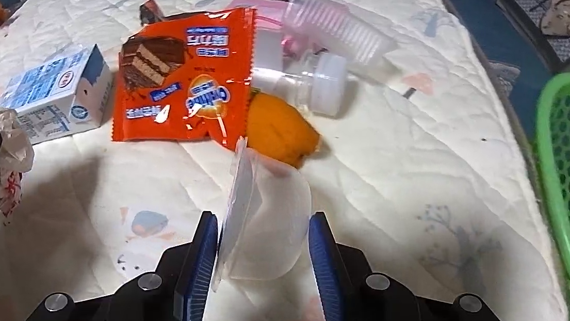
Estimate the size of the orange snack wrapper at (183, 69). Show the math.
True size ≈ 8.0 cm
Edges: (178, 140), (188, 16)
Size in pixels = √((188 - 178)² + (140 - 16)²) = 124 px
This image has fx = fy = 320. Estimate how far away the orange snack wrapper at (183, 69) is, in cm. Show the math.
Distance from the camera = focal length × true size / size in pixels = 320 × 8.0 / 124 = 20.6 cm
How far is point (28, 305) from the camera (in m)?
0.142
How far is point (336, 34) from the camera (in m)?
0.199
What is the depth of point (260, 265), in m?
0.126
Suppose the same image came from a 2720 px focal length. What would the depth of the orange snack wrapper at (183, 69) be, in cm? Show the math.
Distance from the camera = focal length × true size / size in pixels = 2720 × 8.0 / 124 = 175.5 cm
